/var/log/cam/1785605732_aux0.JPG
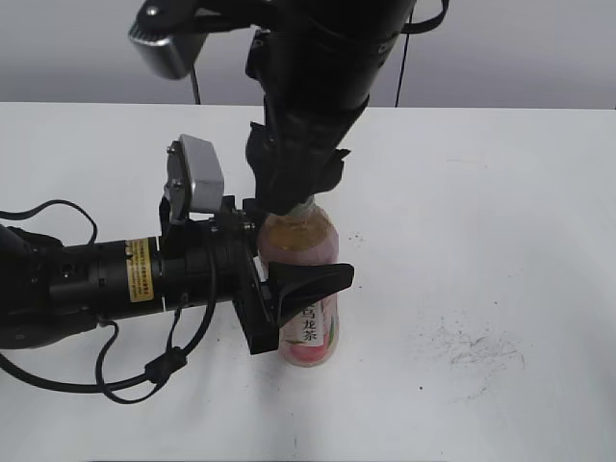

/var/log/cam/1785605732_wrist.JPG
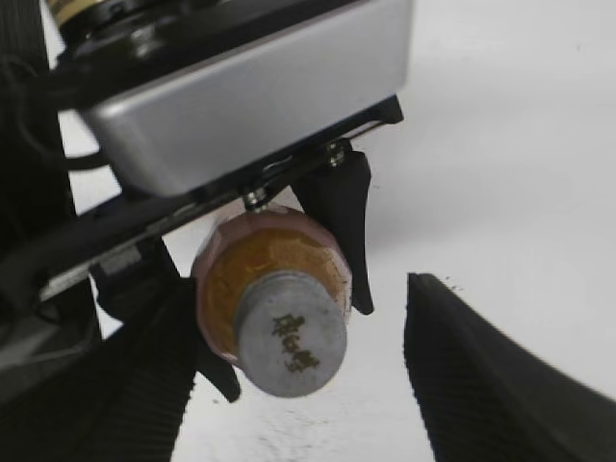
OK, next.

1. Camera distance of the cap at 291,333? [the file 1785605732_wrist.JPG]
Close to 4.6 in.
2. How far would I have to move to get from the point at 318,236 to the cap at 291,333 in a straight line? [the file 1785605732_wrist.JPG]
Estimated: 2.2 in.
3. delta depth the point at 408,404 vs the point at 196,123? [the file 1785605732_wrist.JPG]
Roughly 10.9 in.
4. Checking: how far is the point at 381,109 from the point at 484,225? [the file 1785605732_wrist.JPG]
Roughly 8.3 in in a straight line.
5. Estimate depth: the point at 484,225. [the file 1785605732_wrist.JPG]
Roughly 14.2 in from the viewpoint.
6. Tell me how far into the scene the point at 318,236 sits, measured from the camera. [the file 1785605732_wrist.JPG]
Depth: 6.6 in.
